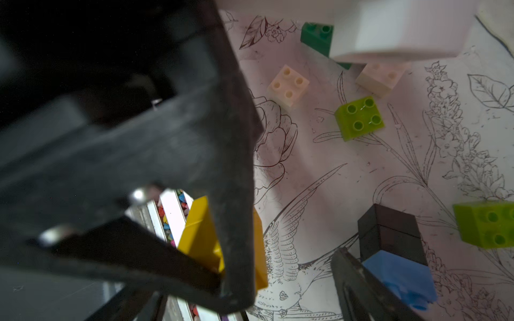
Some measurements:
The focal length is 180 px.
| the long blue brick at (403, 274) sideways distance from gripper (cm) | right by 10.1 |
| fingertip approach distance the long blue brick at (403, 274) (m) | 0.015 |
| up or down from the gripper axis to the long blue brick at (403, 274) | down |
